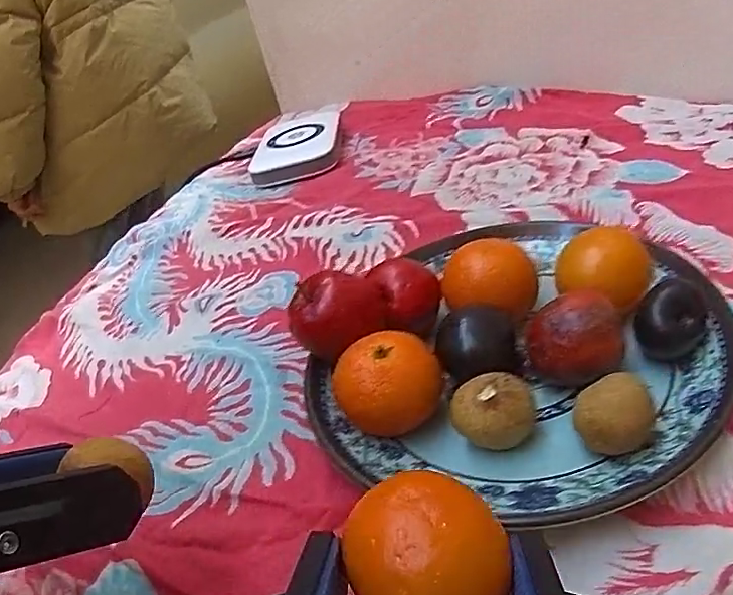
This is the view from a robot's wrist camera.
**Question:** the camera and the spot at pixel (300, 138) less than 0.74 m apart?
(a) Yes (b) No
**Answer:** a

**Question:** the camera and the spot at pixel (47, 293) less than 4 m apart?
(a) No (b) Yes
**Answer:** b

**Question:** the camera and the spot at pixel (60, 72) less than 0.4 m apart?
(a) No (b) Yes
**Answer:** a

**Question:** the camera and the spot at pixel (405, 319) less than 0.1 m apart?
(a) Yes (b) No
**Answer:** b

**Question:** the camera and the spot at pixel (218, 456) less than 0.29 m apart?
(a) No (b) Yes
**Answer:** b

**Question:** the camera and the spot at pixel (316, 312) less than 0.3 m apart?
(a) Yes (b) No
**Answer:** a

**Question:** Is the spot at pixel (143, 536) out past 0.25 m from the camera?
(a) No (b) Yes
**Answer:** a

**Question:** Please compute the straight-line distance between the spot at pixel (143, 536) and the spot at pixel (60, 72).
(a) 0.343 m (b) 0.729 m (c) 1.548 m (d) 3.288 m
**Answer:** b

